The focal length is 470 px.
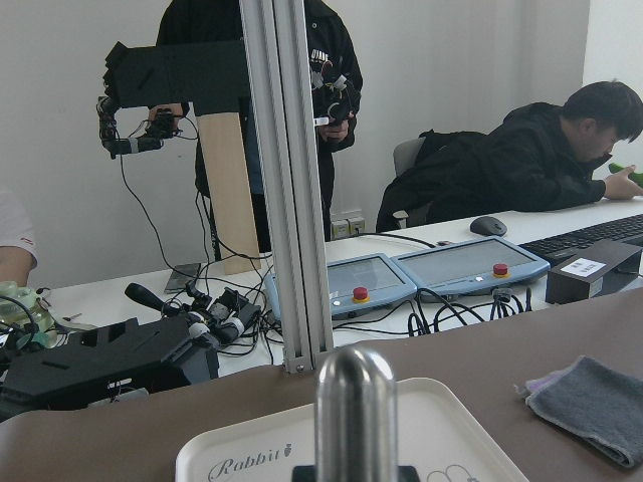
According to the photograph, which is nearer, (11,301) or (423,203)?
(11,301)

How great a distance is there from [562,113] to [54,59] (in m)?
2.09

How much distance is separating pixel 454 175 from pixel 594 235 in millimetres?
666

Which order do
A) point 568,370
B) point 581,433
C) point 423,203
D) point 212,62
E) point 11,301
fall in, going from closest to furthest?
point 581,433 < point 568,370 < point 11,301 < point 212,62 < point 423,203

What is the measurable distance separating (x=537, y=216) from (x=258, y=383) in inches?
43.70

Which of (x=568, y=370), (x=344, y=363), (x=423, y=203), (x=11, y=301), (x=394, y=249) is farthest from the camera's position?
(x=423, y=203)

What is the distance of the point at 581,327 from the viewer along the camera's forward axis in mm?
647

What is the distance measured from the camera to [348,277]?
1.04m

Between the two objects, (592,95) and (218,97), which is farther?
(592,95)

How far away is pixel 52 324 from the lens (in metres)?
0.89

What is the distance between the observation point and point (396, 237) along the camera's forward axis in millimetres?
1320

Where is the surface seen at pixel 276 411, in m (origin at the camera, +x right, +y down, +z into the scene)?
(-0.052, 0.194, 0.541)

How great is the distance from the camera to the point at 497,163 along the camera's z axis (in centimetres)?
154.0

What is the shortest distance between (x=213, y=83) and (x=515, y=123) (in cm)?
104.7

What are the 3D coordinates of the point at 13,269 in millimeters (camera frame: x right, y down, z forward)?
(-861, 72, 1300)

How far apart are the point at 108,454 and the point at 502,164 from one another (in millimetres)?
1399

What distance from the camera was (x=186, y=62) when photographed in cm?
101.8

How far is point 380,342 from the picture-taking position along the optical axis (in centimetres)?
65.4

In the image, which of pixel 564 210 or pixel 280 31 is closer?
pixel 280 31

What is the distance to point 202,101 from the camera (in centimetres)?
105.3

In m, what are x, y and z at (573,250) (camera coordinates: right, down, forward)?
(0.581, 0.016, 1.081)

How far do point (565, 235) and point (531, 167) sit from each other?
374 millimetres

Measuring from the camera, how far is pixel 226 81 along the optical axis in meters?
1.05
